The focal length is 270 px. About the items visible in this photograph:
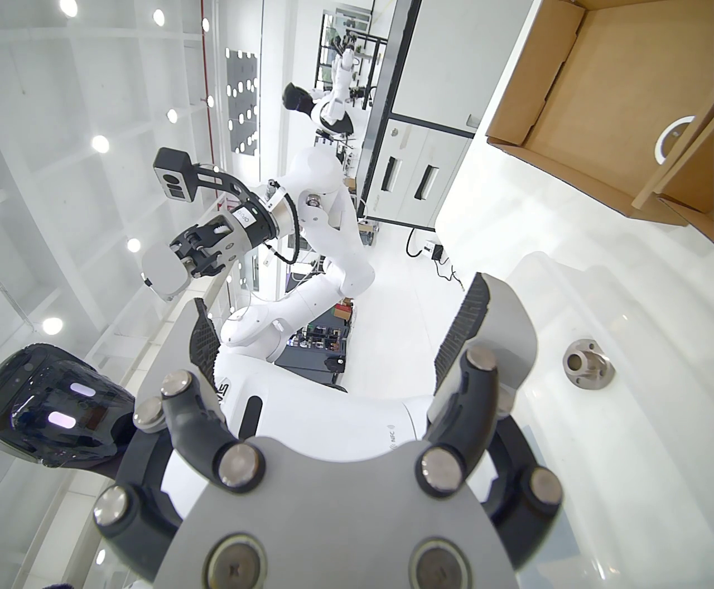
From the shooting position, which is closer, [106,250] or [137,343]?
[106,250]

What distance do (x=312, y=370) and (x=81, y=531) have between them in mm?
4210

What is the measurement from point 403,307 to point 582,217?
2.985m

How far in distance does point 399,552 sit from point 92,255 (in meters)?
5.470

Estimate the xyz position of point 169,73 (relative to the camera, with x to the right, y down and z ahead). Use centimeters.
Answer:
(-311.7, -374.4, 456.6)

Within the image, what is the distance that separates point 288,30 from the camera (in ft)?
16.815

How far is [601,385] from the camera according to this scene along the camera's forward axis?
0.265m

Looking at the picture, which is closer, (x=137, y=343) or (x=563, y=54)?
(x=563, y=54)

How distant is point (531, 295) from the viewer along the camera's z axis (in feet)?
1.284

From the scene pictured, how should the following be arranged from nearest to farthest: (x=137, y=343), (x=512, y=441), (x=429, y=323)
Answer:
(x=512, y=441)
(x=429, y=323)
(x=137, y=343)

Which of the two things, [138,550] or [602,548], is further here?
[602,548]

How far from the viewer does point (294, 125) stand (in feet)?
19.948

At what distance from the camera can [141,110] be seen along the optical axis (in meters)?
4.218

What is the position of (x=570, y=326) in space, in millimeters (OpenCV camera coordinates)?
(283, 54, 320)

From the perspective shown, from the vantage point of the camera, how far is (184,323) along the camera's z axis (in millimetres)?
103

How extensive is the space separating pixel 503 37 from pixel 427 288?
2167mm

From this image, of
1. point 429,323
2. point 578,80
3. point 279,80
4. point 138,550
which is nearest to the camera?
point 138,550

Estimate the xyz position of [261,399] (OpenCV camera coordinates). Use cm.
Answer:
(-13.1, 18.0, 41.6)

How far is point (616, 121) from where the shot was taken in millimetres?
285

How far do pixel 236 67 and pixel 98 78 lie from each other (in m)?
3.058

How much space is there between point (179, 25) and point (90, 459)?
6811 millimetres

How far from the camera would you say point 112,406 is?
433mm

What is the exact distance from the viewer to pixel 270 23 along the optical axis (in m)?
5.065
